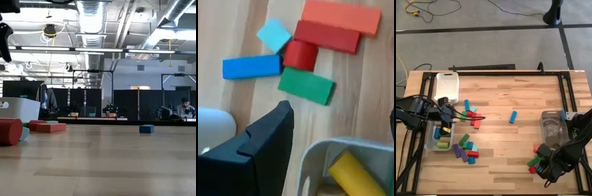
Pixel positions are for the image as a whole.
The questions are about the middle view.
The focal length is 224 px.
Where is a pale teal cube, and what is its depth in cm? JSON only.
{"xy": [273, 34], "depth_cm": 26.7}
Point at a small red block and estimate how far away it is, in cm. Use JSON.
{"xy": [300, 55], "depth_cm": 25.7}
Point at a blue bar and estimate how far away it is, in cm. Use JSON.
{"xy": [251, 66], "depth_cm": 27.1}
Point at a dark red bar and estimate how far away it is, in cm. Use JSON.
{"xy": [327, 35], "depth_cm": 25.8}
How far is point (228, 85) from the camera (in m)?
0.289
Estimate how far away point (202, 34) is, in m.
0.307
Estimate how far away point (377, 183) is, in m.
0.222
